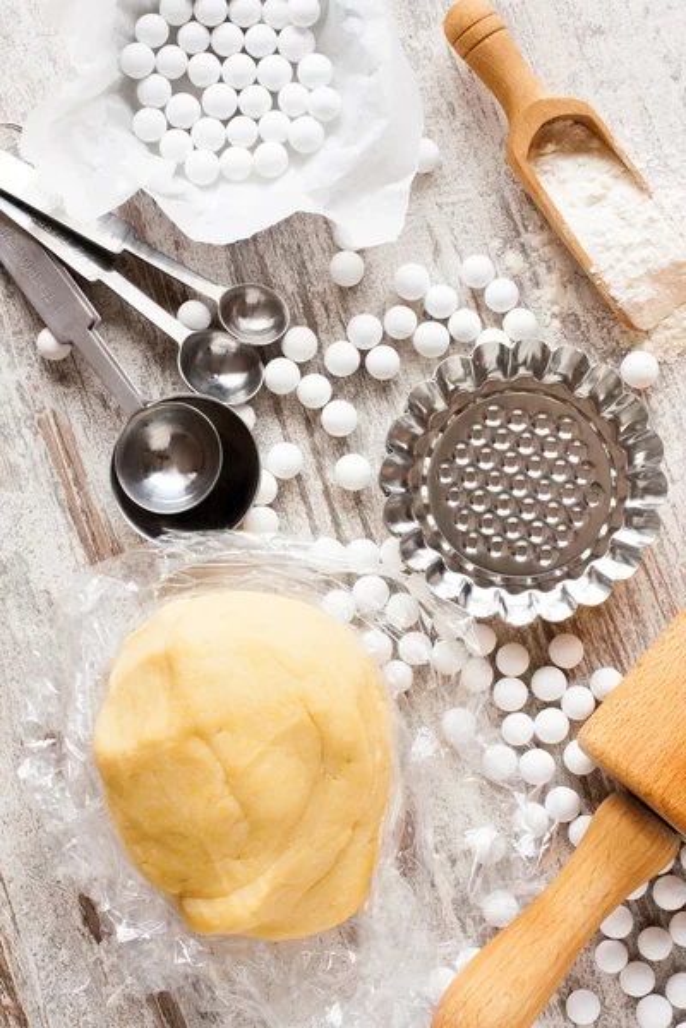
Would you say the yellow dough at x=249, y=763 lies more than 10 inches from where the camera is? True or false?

True.

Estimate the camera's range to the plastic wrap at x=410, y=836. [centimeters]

Around 51.4 centimeters.

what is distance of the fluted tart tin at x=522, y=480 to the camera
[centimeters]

Around 52.0 centimeters.

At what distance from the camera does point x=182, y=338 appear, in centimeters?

Around 51.9 centimeters.

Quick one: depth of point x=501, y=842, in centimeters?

Around 52.2 centimeters.

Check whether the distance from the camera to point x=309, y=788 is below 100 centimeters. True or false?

True.

